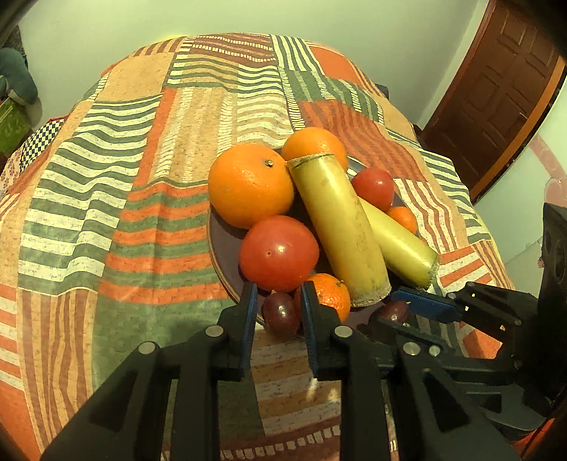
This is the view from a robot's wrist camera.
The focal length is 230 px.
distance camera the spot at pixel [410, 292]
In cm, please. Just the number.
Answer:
14.0
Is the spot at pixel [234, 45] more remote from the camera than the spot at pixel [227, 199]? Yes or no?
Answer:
yes
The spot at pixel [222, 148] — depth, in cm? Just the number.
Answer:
23.4
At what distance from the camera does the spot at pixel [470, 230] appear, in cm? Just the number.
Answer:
24.7
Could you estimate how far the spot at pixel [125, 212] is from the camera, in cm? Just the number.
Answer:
16.6
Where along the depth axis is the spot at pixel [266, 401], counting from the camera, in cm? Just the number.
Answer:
11.0
